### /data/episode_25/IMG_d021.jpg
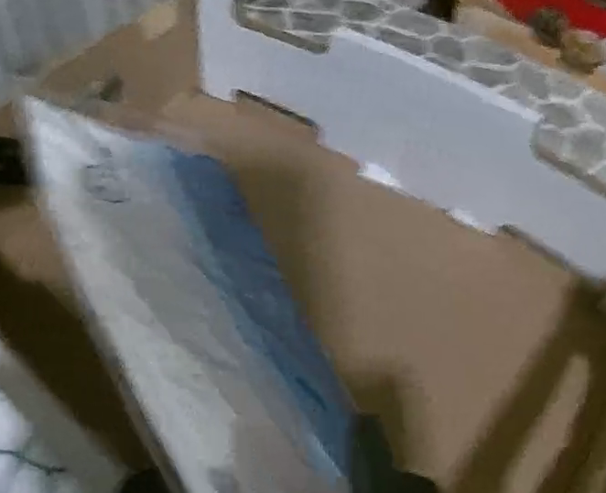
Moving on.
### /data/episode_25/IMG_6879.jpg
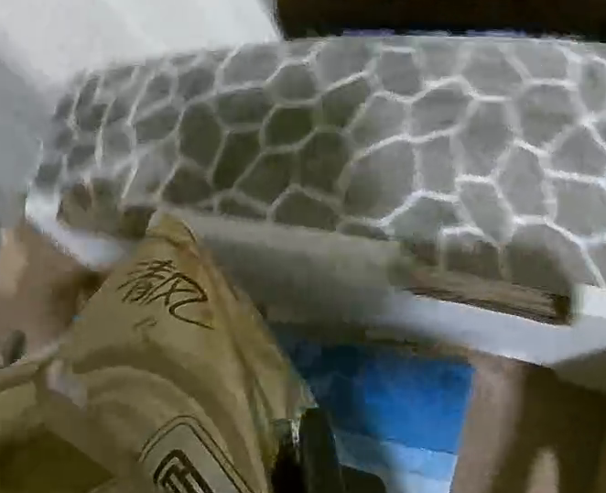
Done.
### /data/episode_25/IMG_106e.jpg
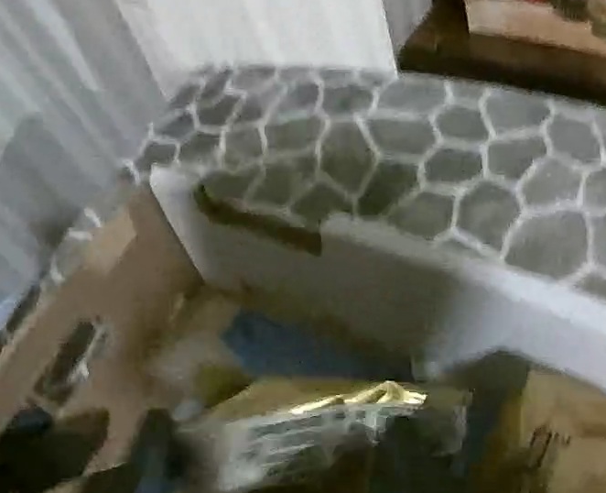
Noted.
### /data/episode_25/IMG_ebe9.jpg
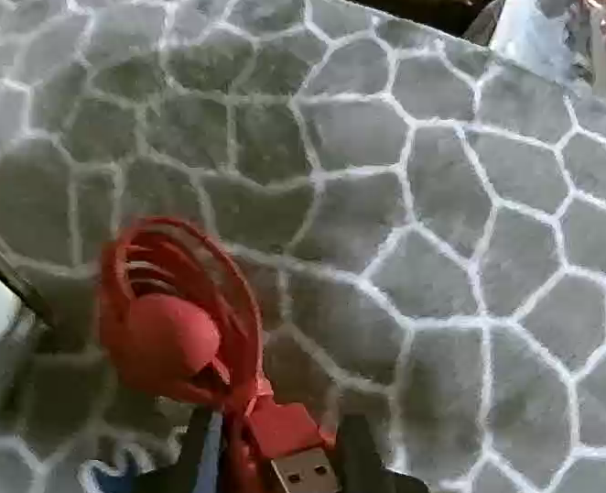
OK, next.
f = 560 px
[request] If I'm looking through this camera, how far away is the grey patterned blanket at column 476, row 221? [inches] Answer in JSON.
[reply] {"value_in": 6.6}
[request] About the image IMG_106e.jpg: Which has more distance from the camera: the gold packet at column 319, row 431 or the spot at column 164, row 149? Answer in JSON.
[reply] {"value": "spot at column 164, row 149"}
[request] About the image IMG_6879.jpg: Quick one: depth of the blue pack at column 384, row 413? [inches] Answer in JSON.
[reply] {"value_in": 7.8}
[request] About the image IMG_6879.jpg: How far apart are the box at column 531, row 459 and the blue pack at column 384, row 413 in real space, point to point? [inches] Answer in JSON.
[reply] {"value_in": 2.2}
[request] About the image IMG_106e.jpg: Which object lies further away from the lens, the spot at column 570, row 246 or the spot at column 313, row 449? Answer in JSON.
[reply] {"value": "spot at column 570, row 246"}
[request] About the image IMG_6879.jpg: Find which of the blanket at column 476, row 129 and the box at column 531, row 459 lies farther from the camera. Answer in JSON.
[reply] {"value": "blanket"}
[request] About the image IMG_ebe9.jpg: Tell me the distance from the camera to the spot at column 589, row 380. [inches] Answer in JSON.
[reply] {"value_in": 5.8}
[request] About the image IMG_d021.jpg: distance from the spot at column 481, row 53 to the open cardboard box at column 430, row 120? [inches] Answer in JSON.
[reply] {"value_in": 5.4}
